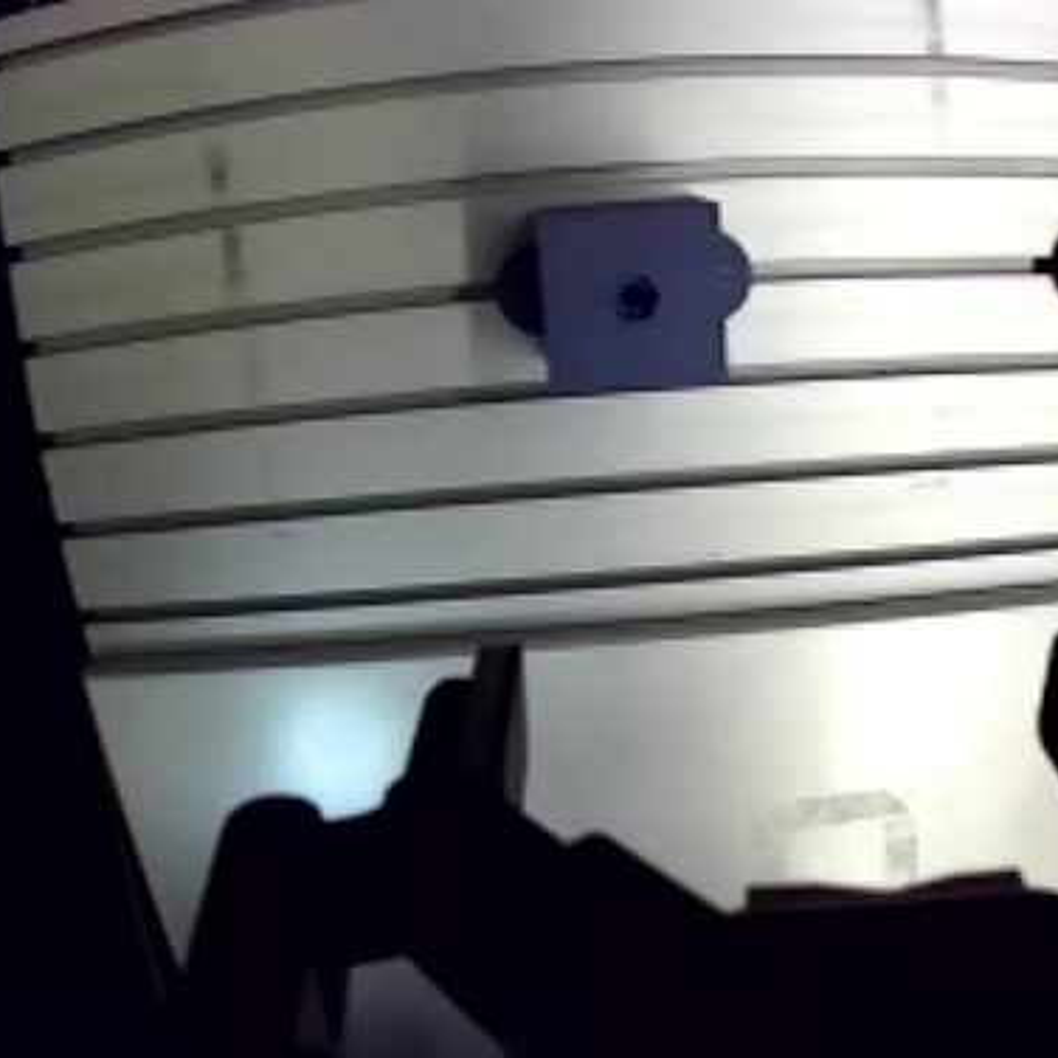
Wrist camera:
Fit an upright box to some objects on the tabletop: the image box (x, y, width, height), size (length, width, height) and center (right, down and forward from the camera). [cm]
1. blue plastic block: [498, 197, 253, 197]; [11.2, 7.6, 7.1]; [4.3, -10.6, 46.4] cm

